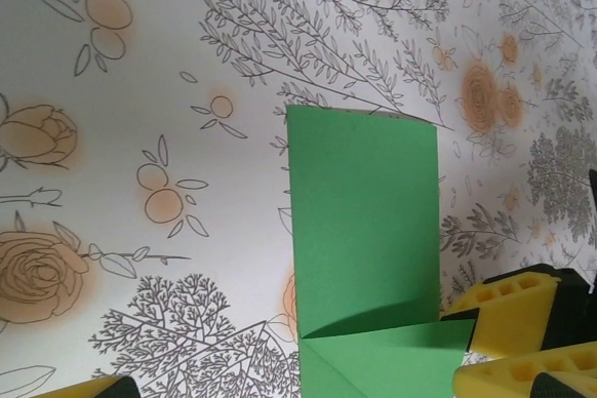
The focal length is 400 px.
### distance left right from fingers to the paper at pixel (364, 225)?
Right: 0.6 inches.

### From the camera, how far is the paper at pixel (364, 225)?
7.6 inches.

